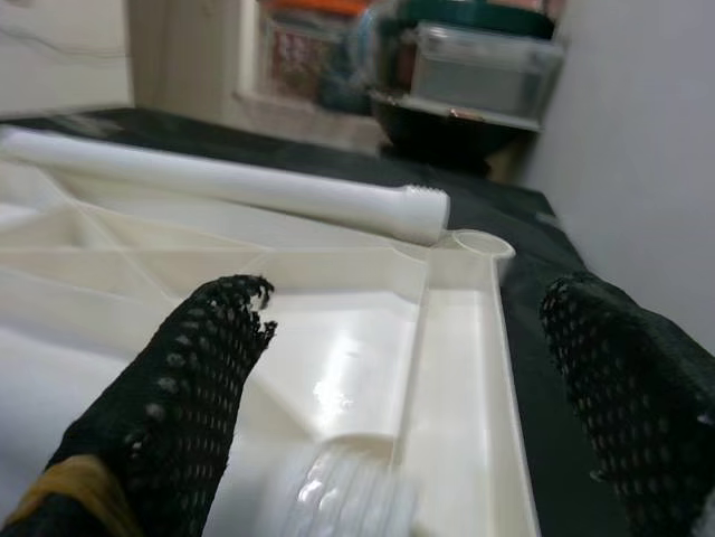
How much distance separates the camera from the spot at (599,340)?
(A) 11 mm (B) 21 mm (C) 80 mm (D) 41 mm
C
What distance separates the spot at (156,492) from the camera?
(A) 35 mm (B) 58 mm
B
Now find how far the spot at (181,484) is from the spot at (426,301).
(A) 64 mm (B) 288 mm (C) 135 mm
B
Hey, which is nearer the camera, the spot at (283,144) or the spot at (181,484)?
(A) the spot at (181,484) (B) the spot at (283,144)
A
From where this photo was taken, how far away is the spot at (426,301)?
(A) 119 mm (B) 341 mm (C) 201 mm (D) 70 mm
B
